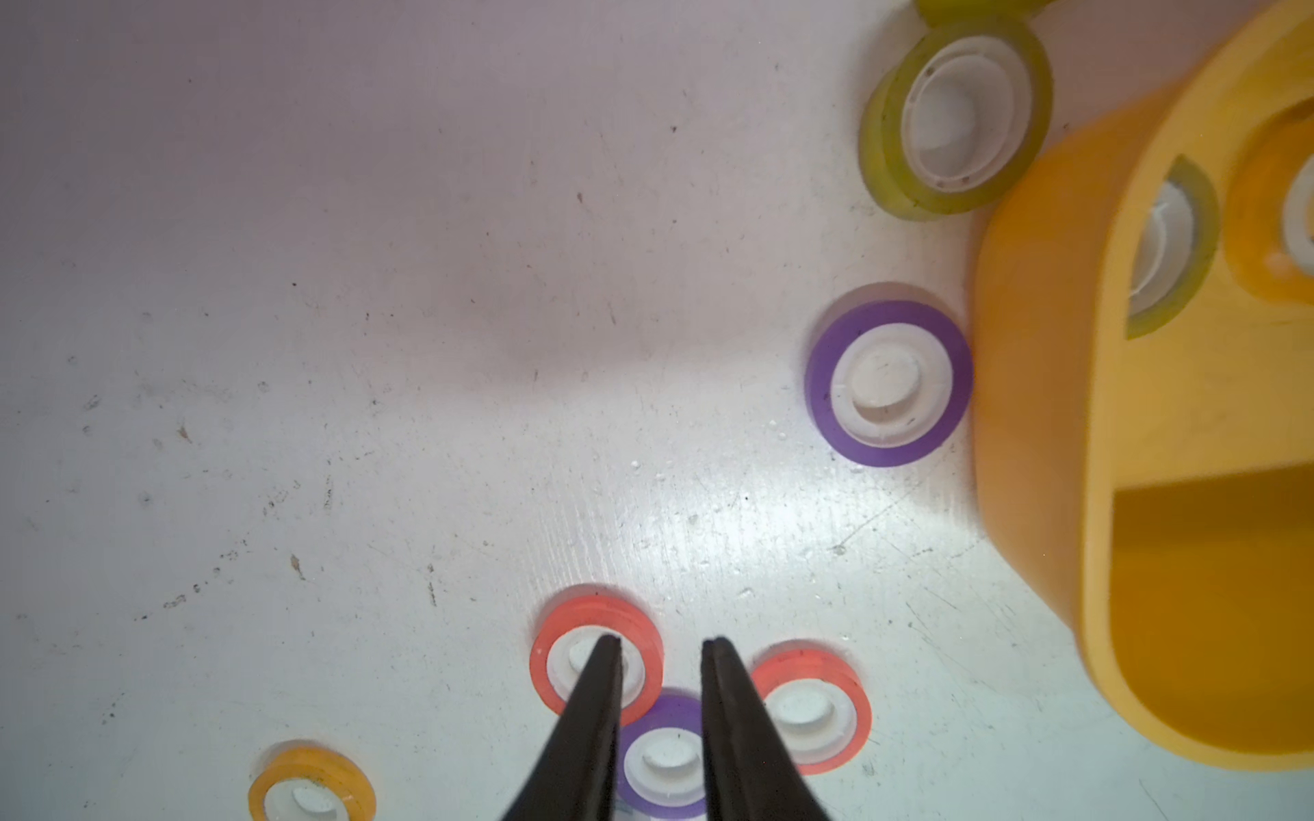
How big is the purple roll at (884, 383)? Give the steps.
True size ≈ 5.5 cm
Opposite edges: (805, 383), (972, 383)
Size in the image = 972 − 805 = 167 px
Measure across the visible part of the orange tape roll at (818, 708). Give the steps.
True size ≈ 5.1 cm
Opposite edges: (790, 650), (846, 762)
Size in the image = √((846 − 790)² + (762 − 650)²) = 125 px
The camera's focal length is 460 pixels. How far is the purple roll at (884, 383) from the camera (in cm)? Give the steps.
Depth = focal length × true size / size in the image = 460 × 5.5 / 167 = 15.1 cm
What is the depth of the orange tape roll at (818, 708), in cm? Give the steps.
Depth = focal length × true size / size in the image = 460 × 5.1 / 125 = 18.8 cm
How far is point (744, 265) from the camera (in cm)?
15.4
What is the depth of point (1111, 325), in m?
0.093
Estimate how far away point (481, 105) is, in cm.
14.6
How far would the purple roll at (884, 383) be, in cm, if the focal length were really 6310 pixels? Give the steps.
Depth = focal length × true size / size in the image = 6310 × 5.5 / 167 = 207.8 cm
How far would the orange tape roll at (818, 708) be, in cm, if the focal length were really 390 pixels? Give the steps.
Depth = focal length × true size / size in the image = 390 × 5.1 / 125 = 15.9 cm
